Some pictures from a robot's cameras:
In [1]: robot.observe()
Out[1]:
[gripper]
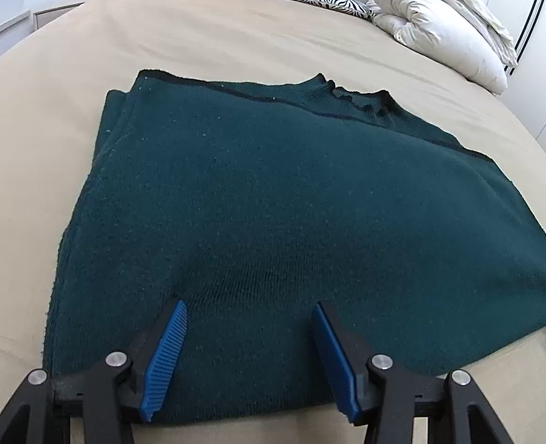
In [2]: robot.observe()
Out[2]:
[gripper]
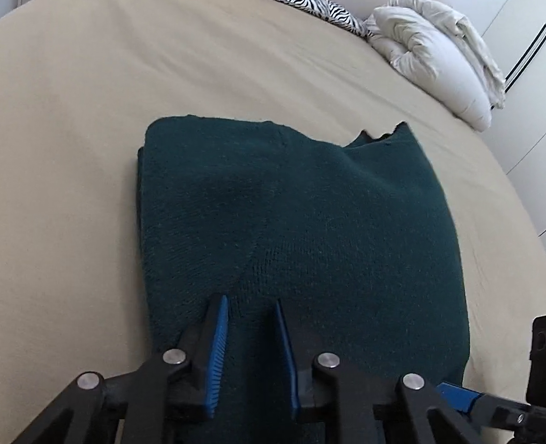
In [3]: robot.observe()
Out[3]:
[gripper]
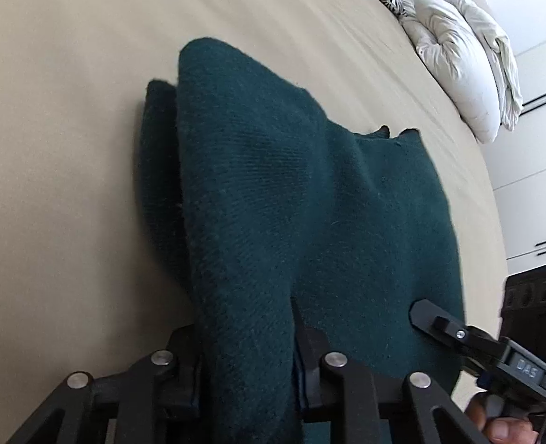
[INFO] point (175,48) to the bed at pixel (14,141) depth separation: 6.2 cm
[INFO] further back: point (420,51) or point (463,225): Point (420,51)
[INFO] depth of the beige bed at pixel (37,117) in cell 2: 13.1 cm
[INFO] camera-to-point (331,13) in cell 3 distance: 32.9 cm
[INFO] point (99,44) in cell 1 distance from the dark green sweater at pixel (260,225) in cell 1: 35.6 cm
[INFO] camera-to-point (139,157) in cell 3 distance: 10.6 cm
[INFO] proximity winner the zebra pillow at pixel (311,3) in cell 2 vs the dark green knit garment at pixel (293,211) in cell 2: The dark green knit garment
